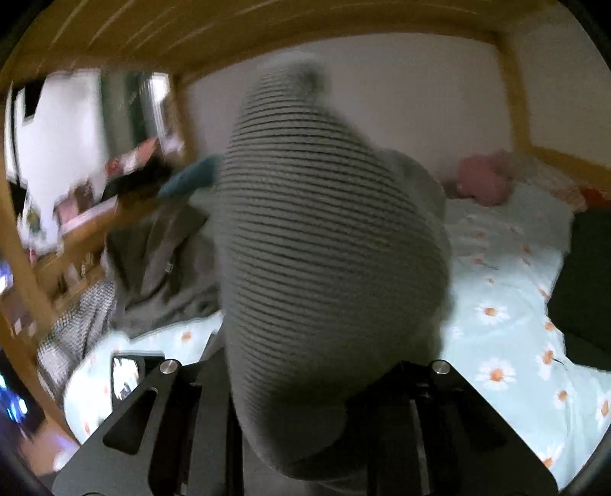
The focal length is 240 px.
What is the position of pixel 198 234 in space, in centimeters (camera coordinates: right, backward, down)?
(-29.4, -60.8, -3.6)

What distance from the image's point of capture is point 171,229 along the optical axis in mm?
589

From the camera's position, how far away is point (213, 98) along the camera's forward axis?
96.3cm

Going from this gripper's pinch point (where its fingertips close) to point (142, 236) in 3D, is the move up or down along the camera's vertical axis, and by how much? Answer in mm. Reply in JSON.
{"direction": "up", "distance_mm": 69}

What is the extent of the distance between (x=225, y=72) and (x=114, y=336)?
47.81 inches

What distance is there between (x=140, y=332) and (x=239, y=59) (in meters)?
1.207

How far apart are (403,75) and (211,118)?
0.992m

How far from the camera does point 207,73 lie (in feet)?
2.892

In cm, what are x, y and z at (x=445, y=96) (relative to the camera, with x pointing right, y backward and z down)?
(69.4, -79.5, -73.4)

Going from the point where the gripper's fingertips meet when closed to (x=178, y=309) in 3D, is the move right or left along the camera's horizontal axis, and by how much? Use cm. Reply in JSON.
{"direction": "left", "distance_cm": 28.7}

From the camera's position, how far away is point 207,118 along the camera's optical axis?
1.027 meters

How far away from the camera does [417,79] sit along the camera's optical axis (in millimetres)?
786

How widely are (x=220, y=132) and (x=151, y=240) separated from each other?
0.758 meters

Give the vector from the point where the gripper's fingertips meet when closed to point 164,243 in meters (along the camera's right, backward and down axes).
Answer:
(-0.384, -0.434, -0.047)

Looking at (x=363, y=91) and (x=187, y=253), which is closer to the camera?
(x=187, y=253)

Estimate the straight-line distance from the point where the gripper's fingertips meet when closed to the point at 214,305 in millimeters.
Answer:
406

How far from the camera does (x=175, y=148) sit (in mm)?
1094

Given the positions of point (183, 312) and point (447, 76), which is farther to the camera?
point (447, 76)

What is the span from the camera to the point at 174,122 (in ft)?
3.256

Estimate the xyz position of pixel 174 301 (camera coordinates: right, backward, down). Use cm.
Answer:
(-29.8, -46.8, 12.7)

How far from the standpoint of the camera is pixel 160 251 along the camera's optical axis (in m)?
0.550

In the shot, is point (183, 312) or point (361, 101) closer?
point (183, 312)

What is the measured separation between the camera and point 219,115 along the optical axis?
101.5cm

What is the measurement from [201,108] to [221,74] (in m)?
0.219

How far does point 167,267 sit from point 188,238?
104mm
